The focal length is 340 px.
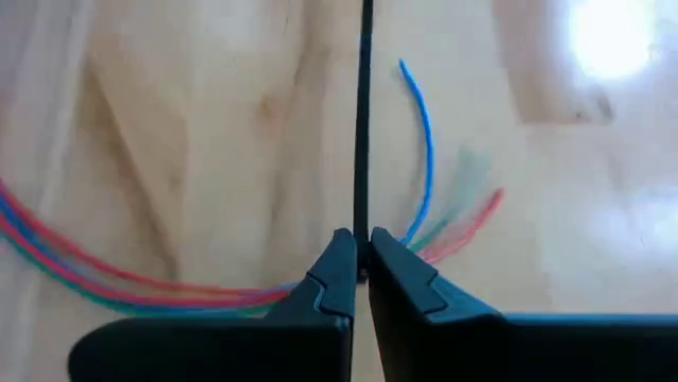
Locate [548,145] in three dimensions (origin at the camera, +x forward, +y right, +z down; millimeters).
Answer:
(143, 88, -19)

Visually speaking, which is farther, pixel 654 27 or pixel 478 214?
pixel 654 27

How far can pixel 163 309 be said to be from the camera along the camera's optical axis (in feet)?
0.38

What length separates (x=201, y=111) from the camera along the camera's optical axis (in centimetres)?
13.3

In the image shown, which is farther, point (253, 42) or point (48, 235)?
point (253, 42)

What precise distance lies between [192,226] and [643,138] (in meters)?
0.19

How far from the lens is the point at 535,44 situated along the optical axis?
6.11 inches

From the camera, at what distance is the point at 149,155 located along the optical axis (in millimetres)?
127

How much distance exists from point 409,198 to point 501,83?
68 mm

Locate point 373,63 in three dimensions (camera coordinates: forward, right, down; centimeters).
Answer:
(14.5, 1.5, -5.4)

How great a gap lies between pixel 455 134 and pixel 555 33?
0.245 ft

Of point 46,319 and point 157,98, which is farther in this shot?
point 157,98

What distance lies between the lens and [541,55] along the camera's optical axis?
0.15 m

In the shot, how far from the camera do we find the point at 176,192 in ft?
0.41

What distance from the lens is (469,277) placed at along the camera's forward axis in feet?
0.42

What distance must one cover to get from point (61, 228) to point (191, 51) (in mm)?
81

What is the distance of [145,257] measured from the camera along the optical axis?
0.389 feet

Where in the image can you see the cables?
(128,281)
